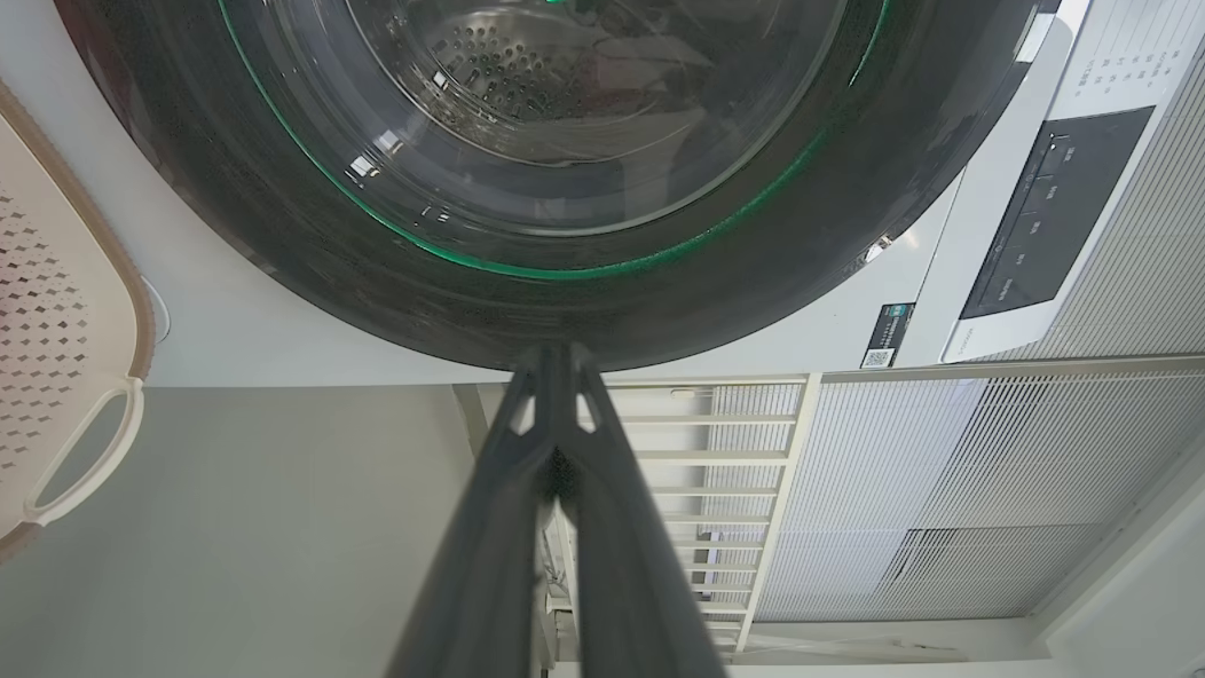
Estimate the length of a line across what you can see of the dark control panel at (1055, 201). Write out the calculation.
Physical span ≈ 15.6 cm
Edges: (1000, 313), (1100, 113)
Apparent span = sqrt((1100 - 1000)^2 + (313 - 113)^2) = 224 px
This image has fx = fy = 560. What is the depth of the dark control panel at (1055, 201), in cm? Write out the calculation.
Depth = focal length * physical span / apparent span = 560 * 15.6 / 224 = 39.0 cm
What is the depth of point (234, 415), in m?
0.719
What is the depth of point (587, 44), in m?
0.353
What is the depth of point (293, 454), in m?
0.854
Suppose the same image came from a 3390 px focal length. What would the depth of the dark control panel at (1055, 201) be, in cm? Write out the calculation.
Depth = focal length * physical span / apparent span = 3390 * 15.6 / 224 = 236.1 cm
